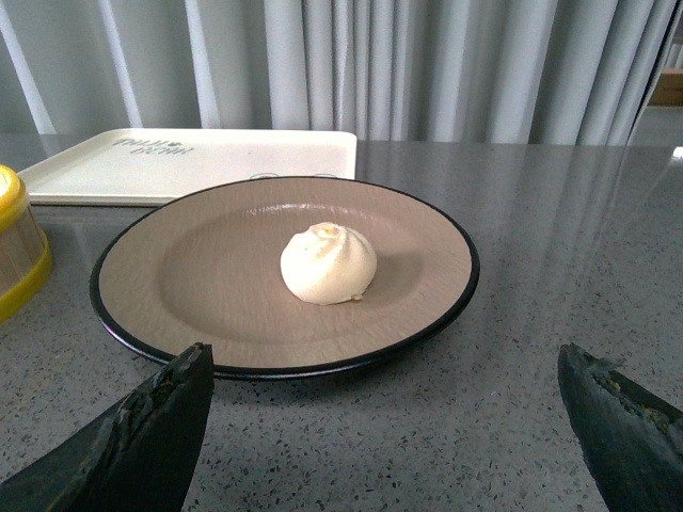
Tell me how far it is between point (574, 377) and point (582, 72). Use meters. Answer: That's roughly 0.635 m.
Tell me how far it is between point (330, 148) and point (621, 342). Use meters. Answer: That's roughly 0.439 m.
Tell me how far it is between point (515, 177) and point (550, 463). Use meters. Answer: That's roughly 0.401 m.
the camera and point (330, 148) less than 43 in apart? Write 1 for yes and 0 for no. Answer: 1
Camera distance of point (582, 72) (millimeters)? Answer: Looks like 583 mm.
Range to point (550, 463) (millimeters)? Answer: Point (550, 463) sits about 185 mm away.
